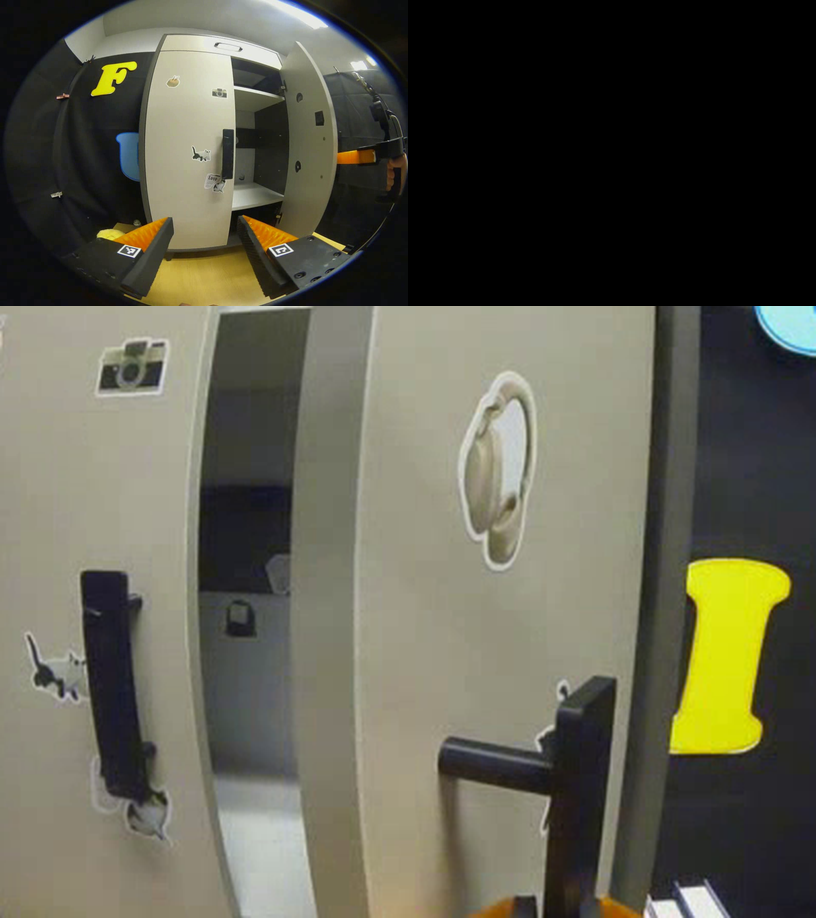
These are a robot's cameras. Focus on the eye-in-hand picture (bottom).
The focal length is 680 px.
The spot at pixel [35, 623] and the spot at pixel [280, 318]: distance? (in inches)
In the real scene, the spot at pixel [35, 623] and the spot at pixel [280, 318] are separated by 10.1 inches, point to point.
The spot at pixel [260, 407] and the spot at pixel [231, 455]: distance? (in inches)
In the real scene, the spot at pixel [260, 407] and the spot at pixel [231, 455] are separated by 2.2 inches, point to point.
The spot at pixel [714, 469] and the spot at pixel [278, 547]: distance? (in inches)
In the real scene, the spot at pixel [714, 469] and the spot at pixel [278, 547] are separated by 18.8 inches, point to point.
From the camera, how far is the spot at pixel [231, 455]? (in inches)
The spot at pixel [231, 455] is at a depth of 23.2 inches.
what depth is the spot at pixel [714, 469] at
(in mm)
The spot at pixel [714, 469] sits 664 millimetres from the camera.
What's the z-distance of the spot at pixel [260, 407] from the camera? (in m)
The spot at pixel [260, 407] appears at a camera distance of 0.579 metres.
